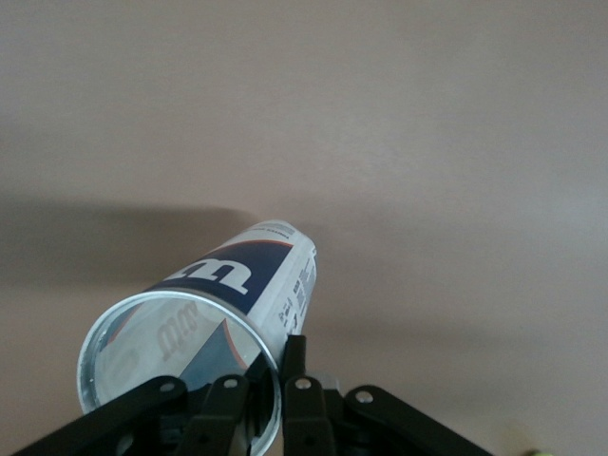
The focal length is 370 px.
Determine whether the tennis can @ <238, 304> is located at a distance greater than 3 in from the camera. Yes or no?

Yes.

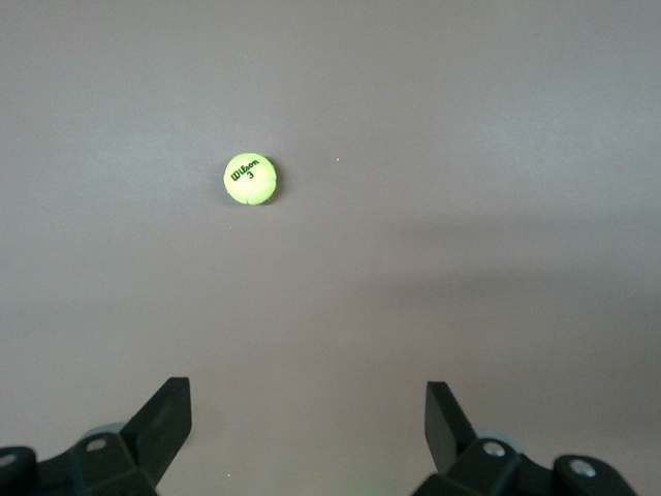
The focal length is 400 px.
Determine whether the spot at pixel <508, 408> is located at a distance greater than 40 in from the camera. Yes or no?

No.

